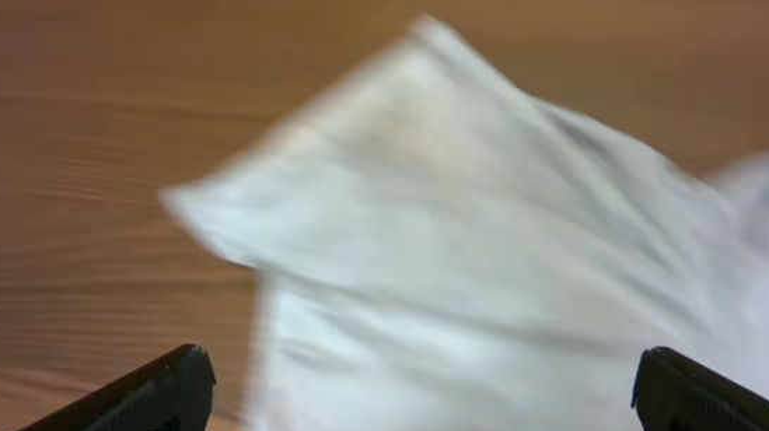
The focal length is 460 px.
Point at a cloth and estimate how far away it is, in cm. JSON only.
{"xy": [485, 246], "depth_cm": 30.6}
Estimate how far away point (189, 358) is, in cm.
8.7
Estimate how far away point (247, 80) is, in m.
0.390
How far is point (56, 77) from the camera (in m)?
0.413
